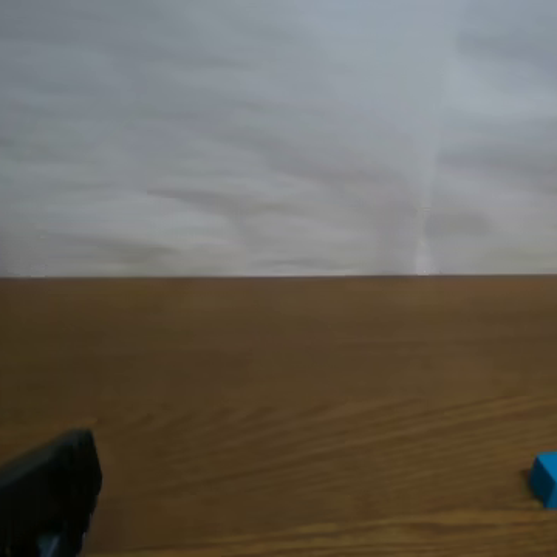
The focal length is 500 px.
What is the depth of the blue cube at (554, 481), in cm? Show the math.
Physical span: about 3.8 cm
Opposite edges: (554, 452), (554, 508)
Span in the image = 508 - 452 = 56 px
Distance from the camera = focal length * physical span / span in the image = 500 * 3.8 / 56 = 33.9 cm
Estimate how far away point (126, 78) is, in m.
0.54
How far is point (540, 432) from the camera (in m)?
0.43
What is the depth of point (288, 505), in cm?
34.0
